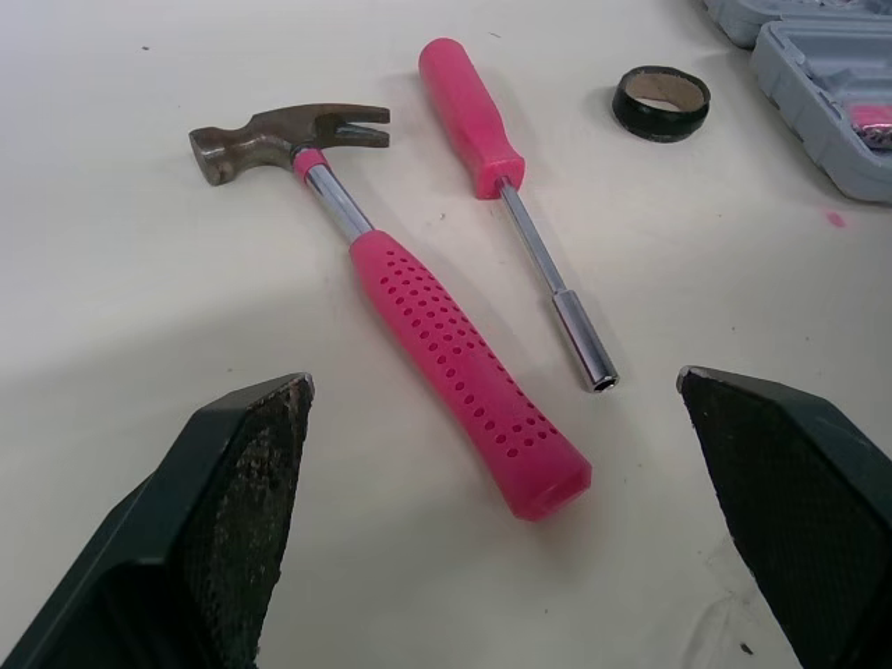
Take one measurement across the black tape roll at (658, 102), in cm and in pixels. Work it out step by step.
Physical size ≈ 3.7 cm
Endpoints: (616, 89), (704, 118)
Size in pixels = √((704 - 616)² + (118 - 89)²) = 93 px
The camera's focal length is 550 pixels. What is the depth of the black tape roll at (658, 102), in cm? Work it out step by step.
Distance = focal length · physical size / size in pixels = 550 · 3.7 / 93 = 21.9 cm
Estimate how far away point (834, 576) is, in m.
0.064
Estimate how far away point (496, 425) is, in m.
0.132
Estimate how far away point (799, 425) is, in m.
0.069
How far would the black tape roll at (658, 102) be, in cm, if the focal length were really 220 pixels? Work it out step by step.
Distance = focal length · physical size / size in pixels = 220 · 3.7 / 93 = 8.8 cm
